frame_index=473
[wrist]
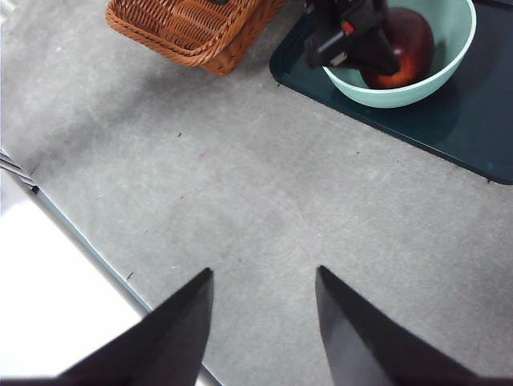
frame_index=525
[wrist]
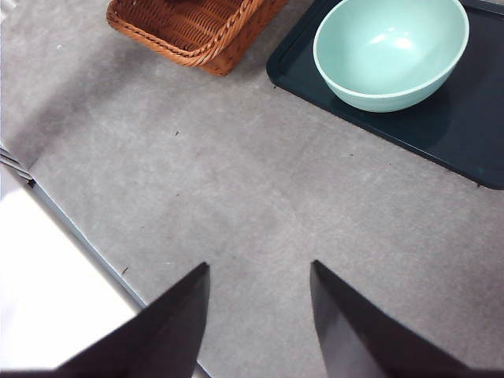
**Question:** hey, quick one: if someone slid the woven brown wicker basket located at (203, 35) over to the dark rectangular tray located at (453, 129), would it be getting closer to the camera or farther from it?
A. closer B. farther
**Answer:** A.

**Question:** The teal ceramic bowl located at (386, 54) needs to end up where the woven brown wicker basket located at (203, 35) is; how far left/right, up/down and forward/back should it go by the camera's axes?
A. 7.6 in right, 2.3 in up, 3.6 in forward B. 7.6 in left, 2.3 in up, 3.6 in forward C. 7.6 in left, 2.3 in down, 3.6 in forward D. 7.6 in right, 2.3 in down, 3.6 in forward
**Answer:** B.

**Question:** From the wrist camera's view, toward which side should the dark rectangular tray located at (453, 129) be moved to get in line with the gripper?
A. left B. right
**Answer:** A.

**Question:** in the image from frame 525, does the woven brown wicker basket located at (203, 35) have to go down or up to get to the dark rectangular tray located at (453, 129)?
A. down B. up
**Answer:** A.

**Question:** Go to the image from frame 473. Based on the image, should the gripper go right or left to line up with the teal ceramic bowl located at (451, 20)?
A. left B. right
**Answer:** B.

